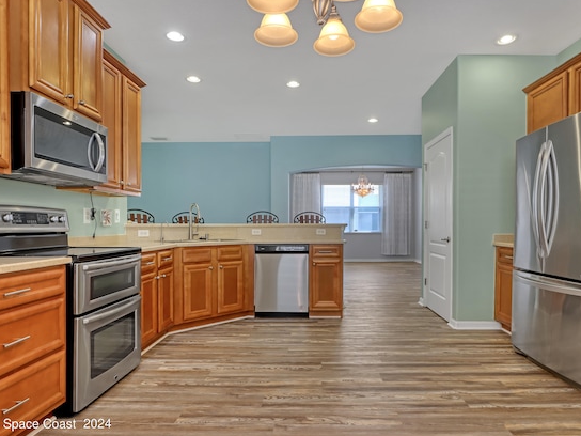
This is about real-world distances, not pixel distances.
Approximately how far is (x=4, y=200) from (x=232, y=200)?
617 cm

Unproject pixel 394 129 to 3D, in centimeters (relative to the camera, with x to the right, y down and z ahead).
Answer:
(204, -173, 716)

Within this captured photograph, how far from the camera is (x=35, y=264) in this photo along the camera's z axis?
176cm

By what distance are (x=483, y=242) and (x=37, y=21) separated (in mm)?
3941

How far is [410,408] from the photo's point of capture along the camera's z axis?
2091 millimetres

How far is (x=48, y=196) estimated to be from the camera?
2.74 meters

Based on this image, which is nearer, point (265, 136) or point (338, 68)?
point (338, 68)

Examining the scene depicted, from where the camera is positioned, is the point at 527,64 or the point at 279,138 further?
the point at 279,138

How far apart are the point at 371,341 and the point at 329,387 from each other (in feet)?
3.43

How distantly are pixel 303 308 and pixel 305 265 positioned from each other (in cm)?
48

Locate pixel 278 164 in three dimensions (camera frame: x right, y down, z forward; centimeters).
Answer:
(-25, -113, 774)

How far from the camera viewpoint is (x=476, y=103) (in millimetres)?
3683

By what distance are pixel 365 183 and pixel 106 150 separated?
290 inches

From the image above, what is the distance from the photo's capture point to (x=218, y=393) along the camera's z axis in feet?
7.59

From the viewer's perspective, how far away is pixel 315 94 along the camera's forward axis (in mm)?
5081

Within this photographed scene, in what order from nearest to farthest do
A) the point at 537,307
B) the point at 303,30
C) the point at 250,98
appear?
the point at 537,307 < the point at 303,30 < the point at 250,98

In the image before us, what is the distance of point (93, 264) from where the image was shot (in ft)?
6.98

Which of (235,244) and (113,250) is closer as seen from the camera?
(113,250)

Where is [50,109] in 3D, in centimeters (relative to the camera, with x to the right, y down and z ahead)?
(-134, -61, 211)

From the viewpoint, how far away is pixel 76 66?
2.36 meters

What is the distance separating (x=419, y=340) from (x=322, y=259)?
1.32m

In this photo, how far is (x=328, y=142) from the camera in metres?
7.67

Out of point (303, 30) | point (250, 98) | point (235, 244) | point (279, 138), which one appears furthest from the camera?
point (279, 138)
